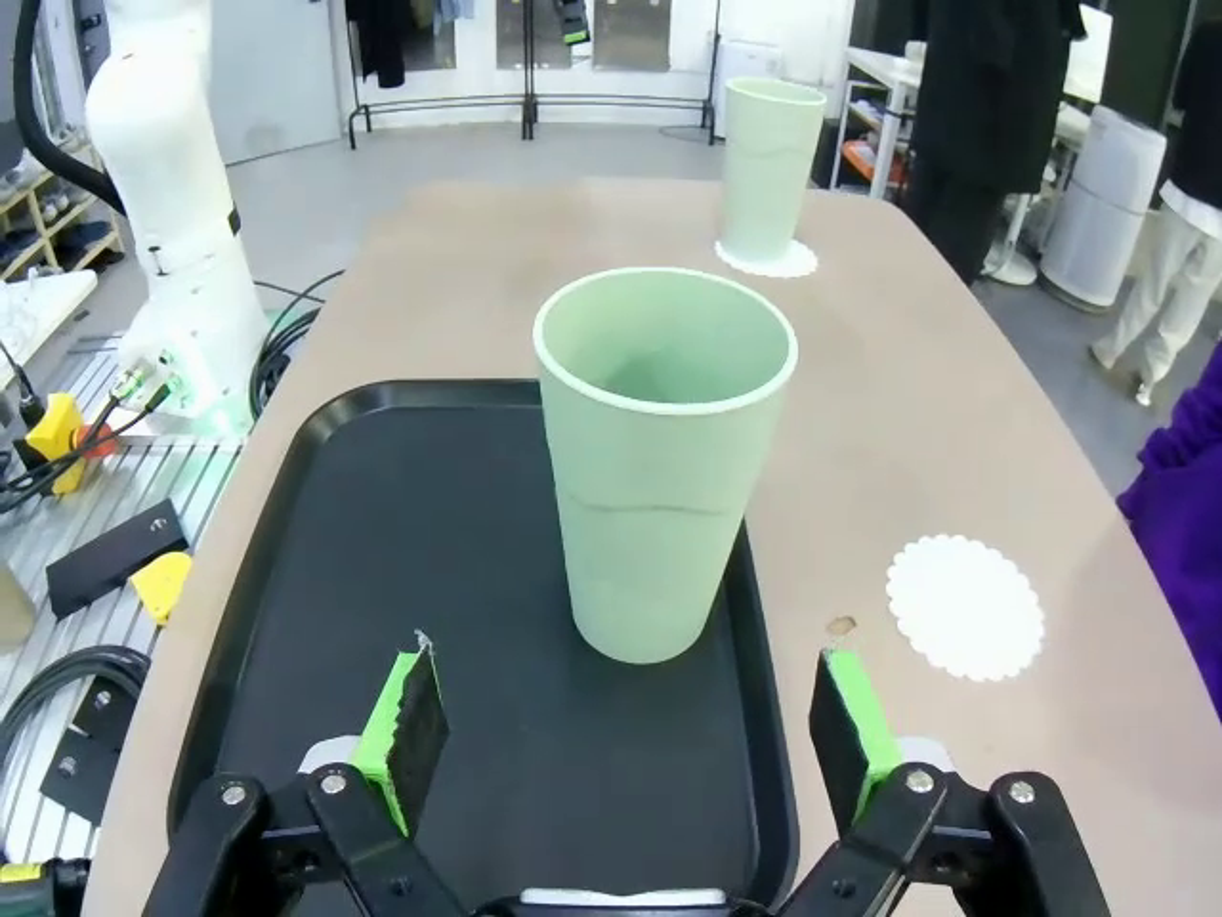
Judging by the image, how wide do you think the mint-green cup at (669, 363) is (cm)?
Roughly 7.3 centimetres.

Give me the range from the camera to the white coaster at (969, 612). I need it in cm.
It's 33.4 centimetres away.

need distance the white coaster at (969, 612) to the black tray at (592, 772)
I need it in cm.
approx 21.4 centimetres

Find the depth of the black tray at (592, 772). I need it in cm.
Somewhere near 27.1 centimetres.

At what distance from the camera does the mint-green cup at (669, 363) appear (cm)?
Looks like 27.4 centimetres.

